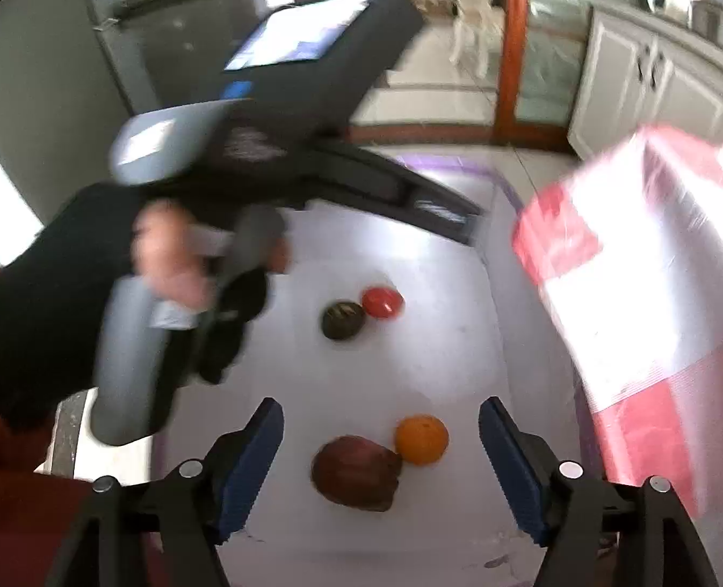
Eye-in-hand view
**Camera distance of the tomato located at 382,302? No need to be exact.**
13 inches

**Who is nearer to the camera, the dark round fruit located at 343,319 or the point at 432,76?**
The dark round fruit located at 343,319

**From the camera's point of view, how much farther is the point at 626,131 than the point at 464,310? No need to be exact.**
15 inches

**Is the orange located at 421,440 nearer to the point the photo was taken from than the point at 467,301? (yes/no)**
Yes

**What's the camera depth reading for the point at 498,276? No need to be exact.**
11 inches

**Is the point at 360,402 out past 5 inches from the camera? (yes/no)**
Yes

